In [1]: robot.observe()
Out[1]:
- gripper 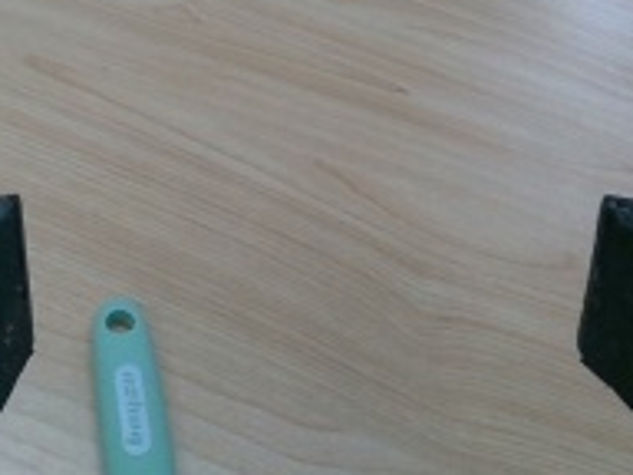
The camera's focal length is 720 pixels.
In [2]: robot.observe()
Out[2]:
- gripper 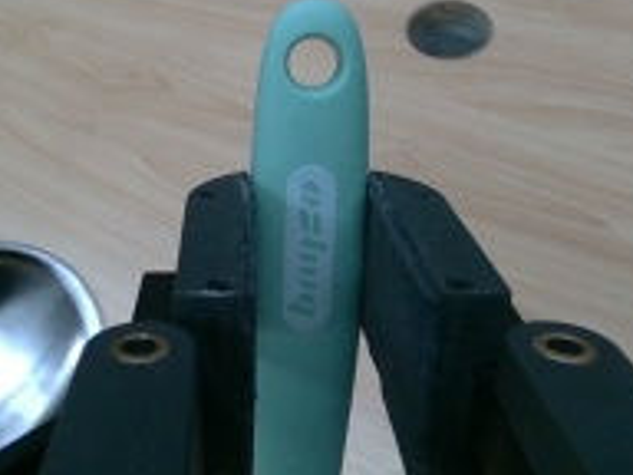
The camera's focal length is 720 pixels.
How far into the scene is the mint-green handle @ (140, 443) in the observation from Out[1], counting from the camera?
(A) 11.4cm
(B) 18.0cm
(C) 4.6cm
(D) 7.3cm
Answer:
B
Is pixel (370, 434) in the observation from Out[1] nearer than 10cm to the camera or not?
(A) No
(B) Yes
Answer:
A
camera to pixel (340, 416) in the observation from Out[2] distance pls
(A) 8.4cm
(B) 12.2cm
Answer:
B
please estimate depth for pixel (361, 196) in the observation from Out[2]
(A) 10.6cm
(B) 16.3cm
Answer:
A
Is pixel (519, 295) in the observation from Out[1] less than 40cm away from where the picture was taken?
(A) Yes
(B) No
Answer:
A
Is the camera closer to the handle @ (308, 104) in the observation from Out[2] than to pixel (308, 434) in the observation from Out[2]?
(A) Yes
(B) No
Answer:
A
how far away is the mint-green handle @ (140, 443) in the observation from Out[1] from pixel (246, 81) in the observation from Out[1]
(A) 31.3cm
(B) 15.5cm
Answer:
B
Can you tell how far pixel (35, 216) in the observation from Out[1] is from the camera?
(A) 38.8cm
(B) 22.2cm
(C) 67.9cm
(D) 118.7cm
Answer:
B
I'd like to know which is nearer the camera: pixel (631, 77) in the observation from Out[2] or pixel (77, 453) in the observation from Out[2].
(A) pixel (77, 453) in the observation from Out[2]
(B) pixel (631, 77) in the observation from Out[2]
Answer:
A
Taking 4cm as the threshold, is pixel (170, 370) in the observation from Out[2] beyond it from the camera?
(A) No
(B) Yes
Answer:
B
